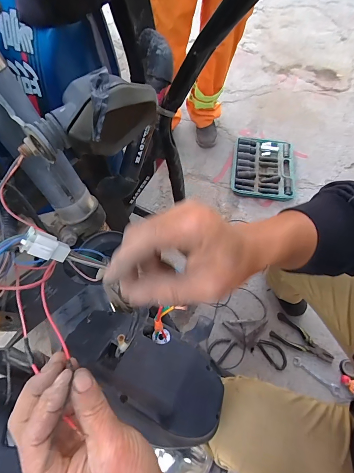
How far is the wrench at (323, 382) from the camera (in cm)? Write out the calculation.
Edges: (293, 357), (340, 394)
Real size across the line of sight ≈ 17.4 cm
Apparent size = √((340 − 293)² + (394 − 357)²) = 60 px
Focal length ≈ 280 px
Depth = focal length × real size / apparent size = 280 × 17.4 / 60 = 81.2 cm
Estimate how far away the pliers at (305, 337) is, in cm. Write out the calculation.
Edges: (277, 315), (333, 361)
Real size across the line of sight ≈ 22.4 cm
Apparent size = √((333 − 277)² + (361 − 315)²) = 72 px
Depth = focal length × real size / apparent size = 280 × 22.4 / 72 = 87.1 cm
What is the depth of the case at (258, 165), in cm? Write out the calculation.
Edges: (231, 171), (294, 171)
Real size across the line of sight ≈ 27.2 cm
Apparent size = 294 − 231 = 63 px
Depth = focal length × real size / apparent size = 280 × 27.2 / 63 = 120.9 cm
